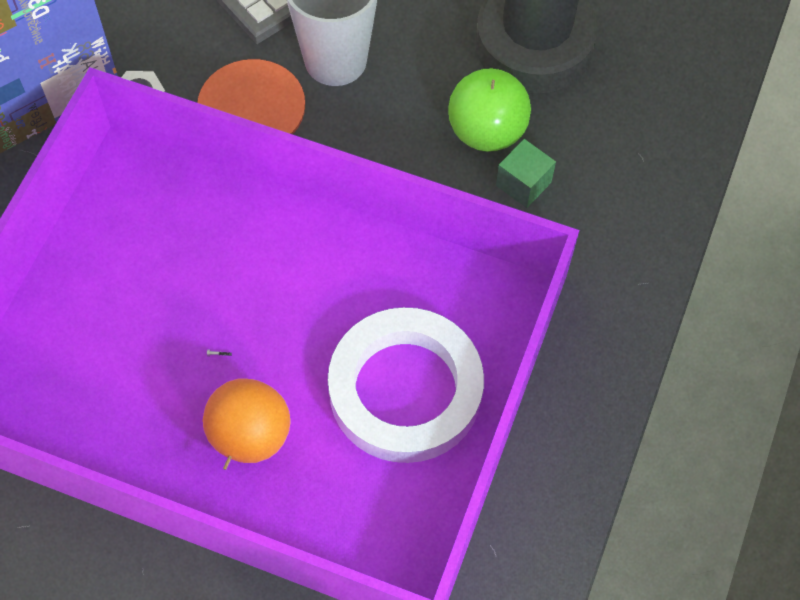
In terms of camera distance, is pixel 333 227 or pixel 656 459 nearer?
pixel 333 227

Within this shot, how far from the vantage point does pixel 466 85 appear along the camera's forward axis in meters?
1.043

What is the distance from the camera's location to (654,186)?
3.509 ft

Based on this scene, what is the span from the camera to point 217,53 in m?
1.121

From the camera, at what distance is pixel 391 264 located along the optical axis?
1.033 meters

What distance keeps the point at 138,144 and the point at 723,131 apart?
48.4cm

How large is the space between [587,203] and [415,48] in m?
0.205

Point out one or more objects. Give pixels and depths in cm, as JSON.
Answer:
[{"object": "coaster", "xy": [256, 94], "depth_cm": 109.9}]

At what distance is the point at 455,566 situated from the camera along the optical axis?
85.7 cm

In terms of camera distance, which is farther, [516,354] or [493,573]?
[516,354]

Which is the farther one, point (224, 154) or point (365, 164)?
point (224, 154)

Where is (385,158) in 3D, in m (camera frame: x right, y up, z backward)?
(-0.012, 0.116, -1.078)

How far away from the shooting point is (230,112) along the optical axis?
109.1 cm

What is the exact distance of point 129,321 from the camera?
3.309 ft

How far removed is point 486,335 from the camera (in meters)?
1.007

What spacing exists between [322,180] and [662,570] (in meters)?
0.867

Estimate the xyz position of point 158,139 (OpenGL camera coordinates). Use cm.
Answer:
(-19.7, 13.1, -107.3)

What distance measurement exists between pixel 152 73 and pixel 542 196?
0.337 metres
